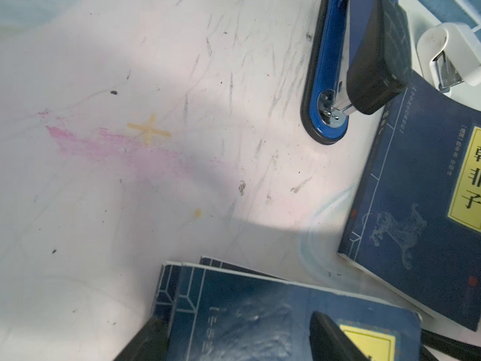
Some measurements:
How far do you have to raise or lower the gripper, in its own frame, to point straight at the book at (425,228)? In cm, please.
down by 2.4
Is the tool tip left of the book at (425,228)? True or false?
true
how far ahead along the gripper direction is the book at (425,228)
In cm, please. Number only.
9.4
